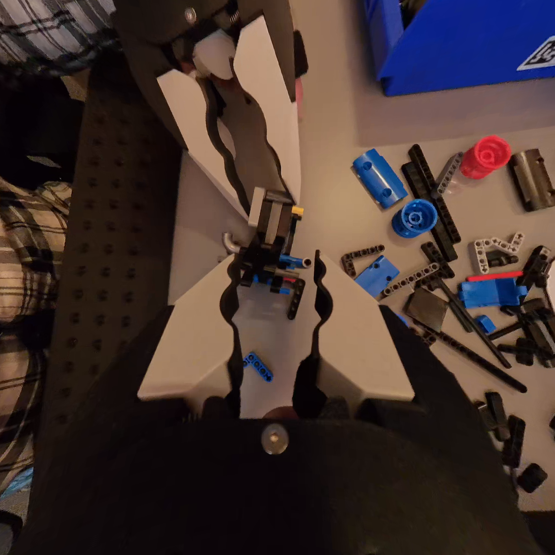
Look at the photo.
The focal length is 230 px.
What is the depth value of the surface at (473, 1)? 6.1 inches
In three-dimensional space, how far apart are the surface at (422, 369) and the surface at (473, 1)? 9.6 inches
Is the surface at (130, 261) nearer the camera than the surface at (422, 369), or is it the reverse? the surface at (422, 369)
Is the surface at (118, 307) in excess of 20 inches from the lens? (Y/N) N
